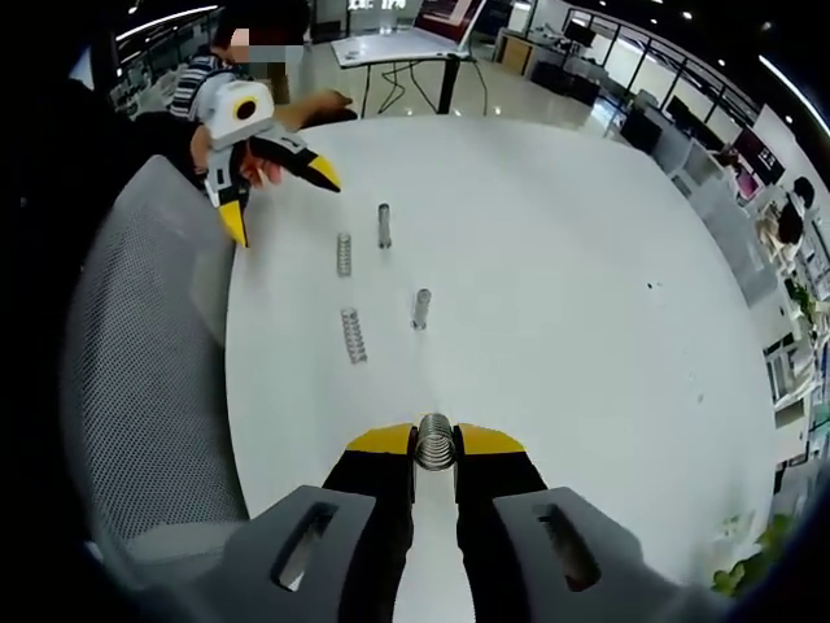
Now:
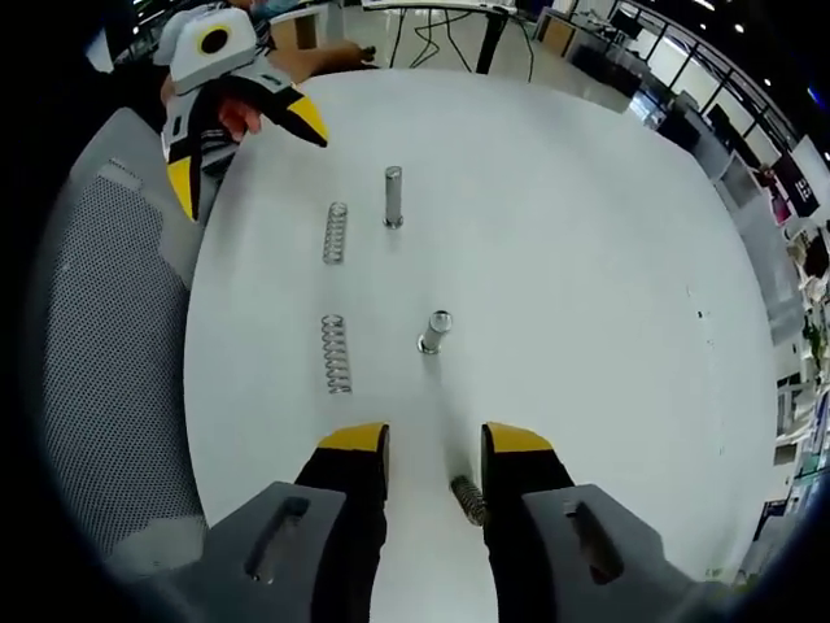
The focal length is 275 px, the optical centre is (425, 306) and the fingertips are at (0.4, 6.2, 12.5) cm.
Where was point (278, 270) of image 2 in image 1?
[303, 284]
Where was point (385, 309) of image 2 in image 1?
[386, 304]
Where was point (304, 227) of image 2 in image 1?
[320, 252]
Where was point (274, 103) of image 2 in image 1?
[296, 161]
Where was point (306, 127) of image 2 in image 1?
[324, 179]
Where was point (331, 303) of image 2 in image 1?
[346, 303]
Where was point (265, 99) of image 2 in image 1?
[288, 158]
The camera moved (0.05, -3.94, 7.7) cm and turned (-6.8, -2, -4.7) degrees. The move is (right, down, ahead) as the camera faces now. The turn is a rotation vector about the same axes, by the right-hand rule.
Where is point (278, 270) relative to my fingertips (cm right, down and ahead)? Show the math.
Same point in image 1: (303, 284)
Lens distortion: too large to triangulate
Depth ≈ 19.8 cm
Right of the camera ≈ -11.9 cm
Down from the camera ≈ -2.9 cm
From the fingertips = (right, down, depth) − fingertips = (-11.9, -2.9, 19.8) − (0.4, 6.2, 12.5) = (-12.3, -9.1, 7.3) cm
Is that point where the fingertips would close? no
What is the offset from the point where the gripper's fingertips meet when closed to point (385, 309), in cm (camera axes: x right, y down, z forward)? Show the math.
Same point in image 1: (386, 304)
Lens distortion: small
Corrected for the turn = (386, 304) rotated by (6.8, 2, 4.7) degrees = (397, 268)
Parallax in y = 268 − 309 = -41 px
Pixels from centre = 268 − 306 = -38 px
Depth = (focal length × move down − pixels from centre × move ahead) ÷ parallax = (275 × (-3.94) − (-38) × 7.7) ÷ (-41) = (-1083.5 − (-292.6)) ÷ (-41) = -790.9 ÷ (-41) = 19.3 cm
Right of the camera = (x − centre x) × depth ÷ focal length = (385 − 425) × 19.3 ÷ 275 = -2.8 cm
Down from the camera = (y − centre y) × depth ÷ focal length = (309 − 306) × 19.3 ÷ 275 = 0.2 cm
From the fingertips = (right, down, depth) − fingertips = (-2.8, 0.2, 19.3) − (0.4, 6.2, 12.5) = (-3.2, -6.0, 6.8) cm
Is that point where the fingertips would close? no
